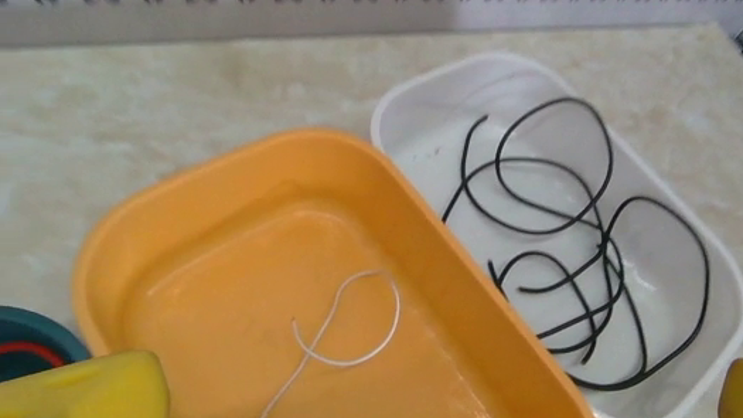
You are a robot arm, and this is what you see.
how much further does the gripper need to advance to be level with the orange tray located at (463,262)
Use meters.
0.170
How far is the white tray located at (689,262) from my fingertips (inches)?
12.6
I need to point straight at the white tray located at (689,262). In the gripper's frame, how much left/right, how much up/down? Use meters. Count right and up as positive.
(0.164, -0.138)
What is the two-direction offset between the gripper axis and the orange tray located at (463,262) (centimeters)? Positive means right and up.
(1.0, -9.2)
